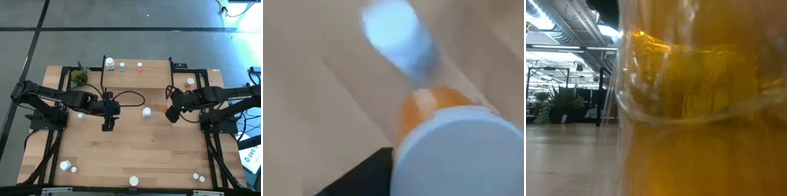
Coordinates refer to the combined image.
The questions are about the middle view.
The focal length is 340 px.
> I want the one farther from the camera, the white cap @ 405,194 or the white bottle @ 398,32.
white bottle
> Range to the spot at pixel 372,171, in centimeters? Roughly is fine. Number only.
9
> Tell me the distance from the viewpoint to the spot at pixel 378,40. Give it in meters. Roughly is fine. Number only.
0.24
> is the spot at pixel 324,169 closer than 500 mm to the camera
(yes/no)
Yes.
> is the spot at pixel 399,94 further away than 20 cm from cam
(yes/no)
Yes.
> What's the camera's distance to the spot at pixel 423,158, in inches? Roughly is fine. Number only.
4
